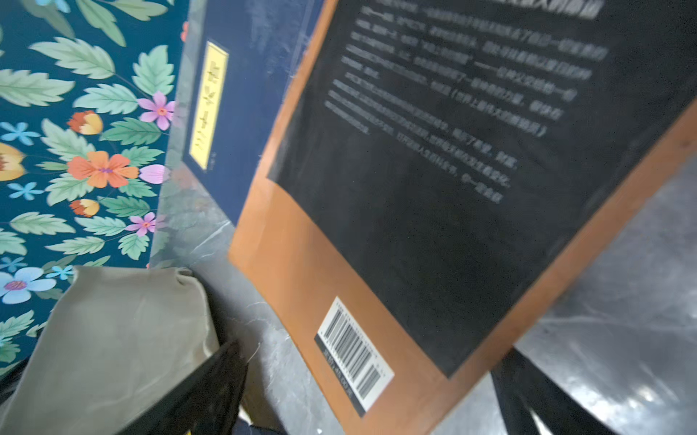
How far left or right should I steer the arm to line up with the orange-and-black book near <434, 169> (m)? Right: 0.030 m.
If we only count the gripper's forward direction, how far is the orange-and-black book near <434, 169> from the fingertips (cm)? Approx. 3.3 cm.
